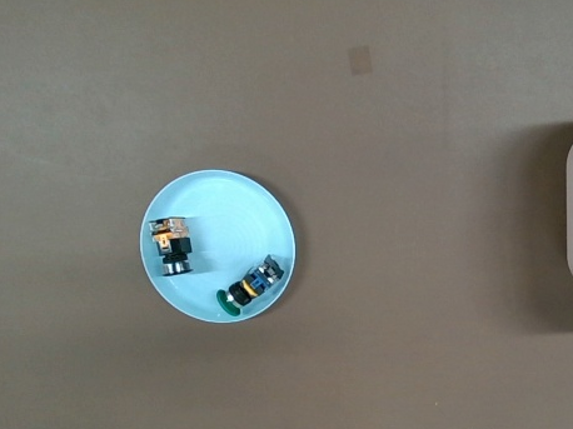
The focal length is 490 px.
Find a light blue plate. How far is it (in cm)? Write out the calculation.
Pixel: (237, 222)
Opposite edges: (140, 246), (294, 246)
Apparent span = 294 - 140 = 154 px
True span ≈ 18.5 cm
Distance from the camera = focal length * true span / apparent span = 490 * 18.5 / 154 = 58.9 cm
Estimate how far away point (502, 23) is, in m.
0.53
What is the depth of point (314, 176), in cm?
56.8
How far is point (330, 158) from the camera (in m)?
0.56
